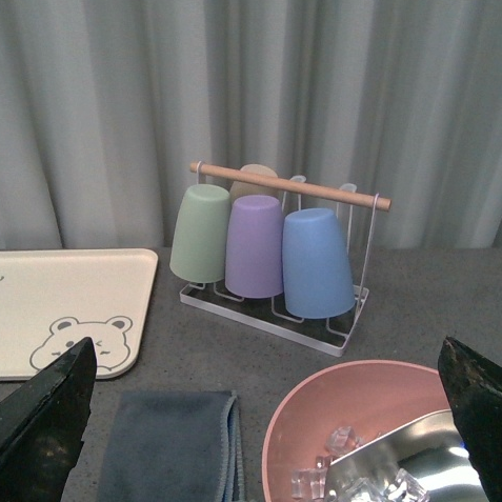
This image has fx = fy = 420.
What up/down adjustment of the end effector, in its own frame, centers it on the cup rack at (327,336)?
The TCP, moving up or down in the gripper's frame to center on the cup rack at (327,336), needs to go 26.7cm down.
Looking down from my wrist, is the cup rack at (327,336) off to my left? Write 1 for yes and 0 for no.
0
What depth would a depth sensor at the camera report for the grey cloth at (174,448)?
Its depth is about 37.6cm.
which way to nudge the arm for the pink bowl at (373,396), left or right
Right, as far as I can tell.
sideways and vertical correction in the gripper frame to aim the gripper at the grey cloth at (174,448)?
To line the gripper up with the grey cloth at (174,448) in its own frame, it should move 5.4cm left and 27.0cm down.
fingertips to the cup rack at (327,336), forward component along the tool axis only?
Roughly 31.1cm ahead of the tips.
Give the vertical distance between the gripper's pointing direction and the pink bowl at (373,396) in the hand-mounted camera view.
A correction of 20.6cm down.
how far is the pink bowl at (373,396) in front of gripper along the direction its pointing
Approx. 16.6cm.
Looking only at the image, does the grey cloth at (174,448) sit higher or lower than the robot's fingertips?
The grey cloth at (174,448) is lower in the image.
